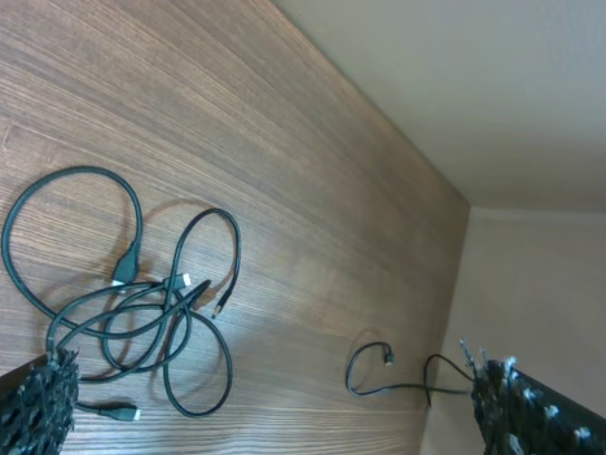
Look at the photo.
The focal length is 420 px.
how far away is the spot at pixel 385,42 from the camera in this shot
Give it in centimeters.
The camera is separated from the spot at pixel 385,42 by 56.3 cm.
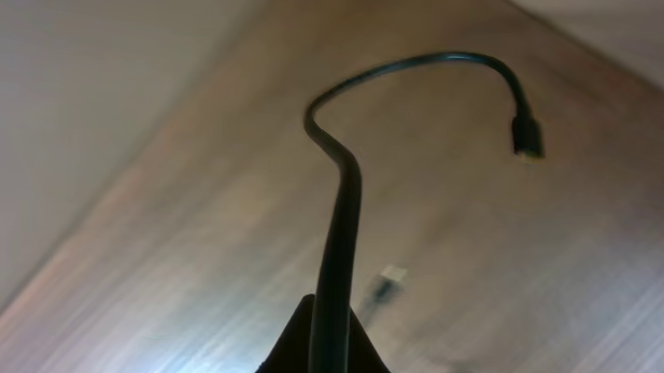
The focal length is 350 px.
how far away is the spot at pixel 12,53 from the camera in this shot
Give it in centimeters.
The camera is separated from the spot at pixel 12,53 by 27.3 cm.
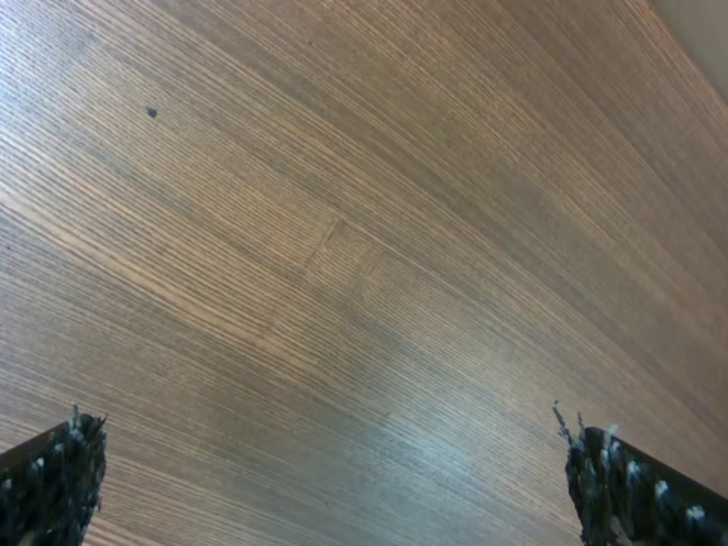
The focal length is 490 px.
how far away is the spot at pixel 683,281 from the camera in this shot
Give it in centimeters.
The camera is separated from the spot at pixel 683,281 by 43.4 cm.
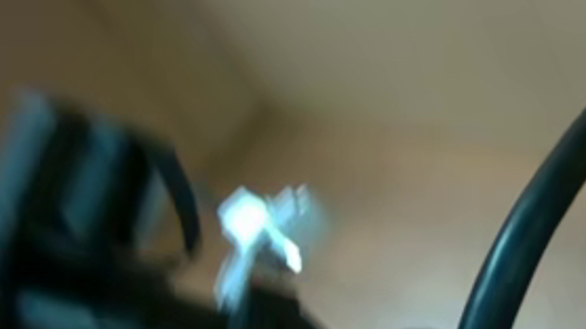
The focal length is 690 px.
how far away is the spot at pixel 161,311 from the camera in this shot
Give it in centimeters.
The camera is separated from the spot at pixel 161,311 by 33.0 cm.
